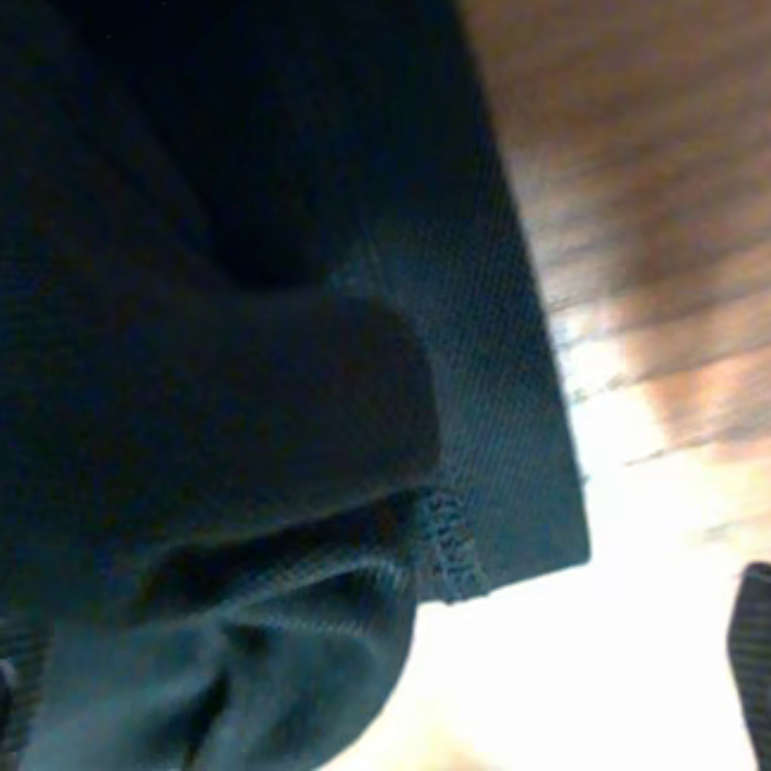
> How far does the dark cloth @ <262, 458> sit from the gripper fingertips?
It measures 2.7 centimeters.
